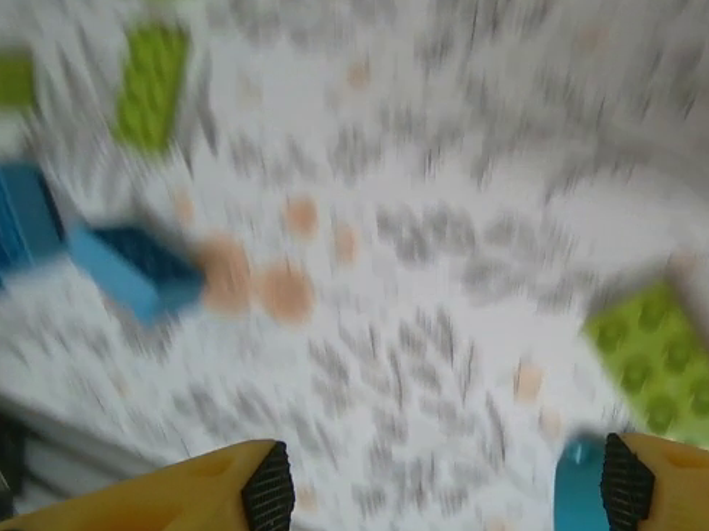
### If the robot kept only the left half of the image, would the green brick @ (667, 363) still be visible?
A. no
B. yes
A.

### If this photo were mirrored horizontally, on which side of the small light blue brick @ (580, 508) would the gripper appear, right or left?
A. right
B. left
A.

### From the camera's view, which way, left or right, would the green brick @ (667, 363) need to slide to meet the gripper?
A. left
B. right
A.

